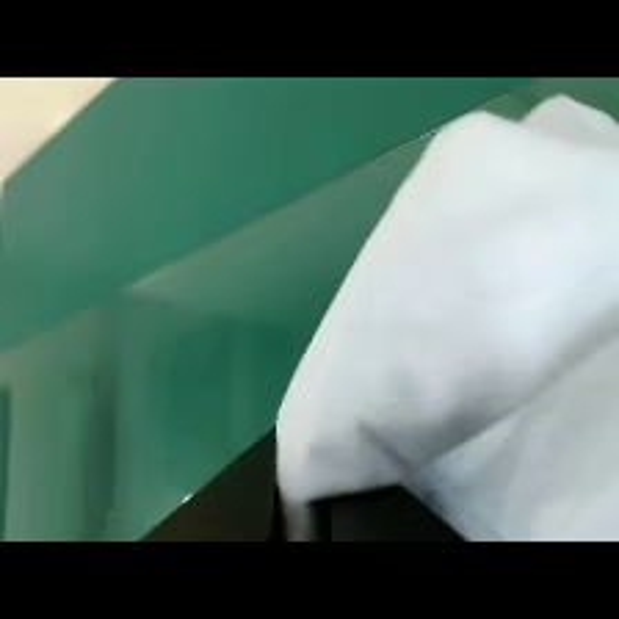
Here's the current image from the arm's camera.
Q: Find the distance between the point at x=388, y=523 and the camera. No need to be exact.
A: The distance between the camera and the point at x=388, y=523 comes out to 110 millimeters.
